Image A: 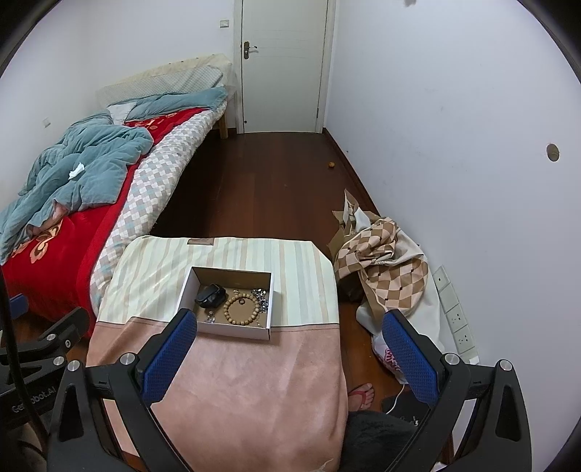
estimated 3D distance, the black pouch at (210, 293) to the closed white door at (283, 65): 7.3 ft
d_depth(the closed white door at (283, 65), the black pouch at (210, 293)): 4.1 ft
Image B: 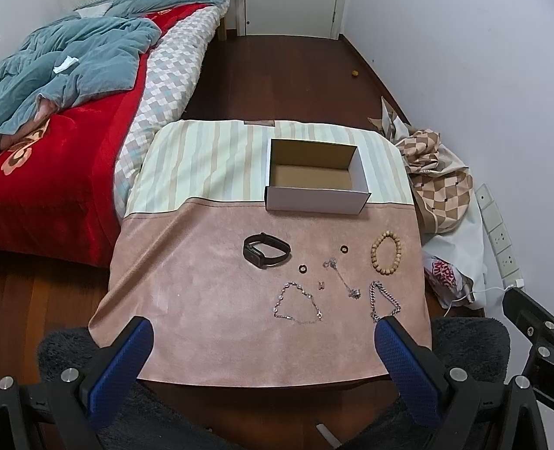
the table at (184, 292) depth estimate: 1.3 ft
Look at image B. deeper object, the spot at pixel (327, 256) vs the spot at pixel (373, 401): The spot at pixel (373, 401)
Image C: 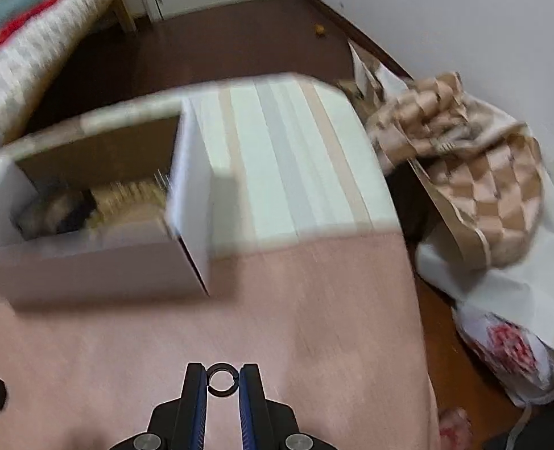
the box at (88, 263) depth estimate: 0.6 ft
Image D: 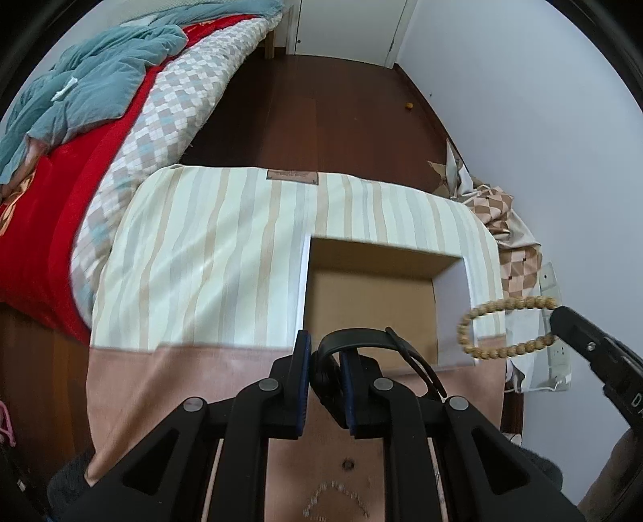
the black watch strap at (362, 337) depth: 0.4 ft
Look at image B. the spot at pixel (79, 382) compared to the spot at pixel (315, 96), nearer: The spot at pixel (79, 382)
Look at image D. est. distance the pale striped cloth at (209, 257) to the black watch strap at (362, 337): 0.7 ft
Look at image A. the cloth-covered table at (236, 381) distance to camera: 1.2 ft
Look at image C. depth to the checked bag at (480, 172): 2.0 ft
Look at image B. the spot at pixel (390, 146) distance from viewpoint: 2.0 ft
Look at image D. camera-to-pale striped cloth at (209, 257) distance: 0.9 ft
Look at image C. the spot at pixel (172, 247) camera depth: 0.6 ft
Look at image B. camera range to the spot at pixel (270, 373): 1.2 ft
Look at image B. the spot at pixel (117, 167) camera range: 1.6 ft
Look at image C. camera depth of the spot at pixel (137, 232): 0.6 ft
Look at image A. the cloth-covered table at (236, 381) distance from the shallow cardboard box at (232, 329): 0.4 ft
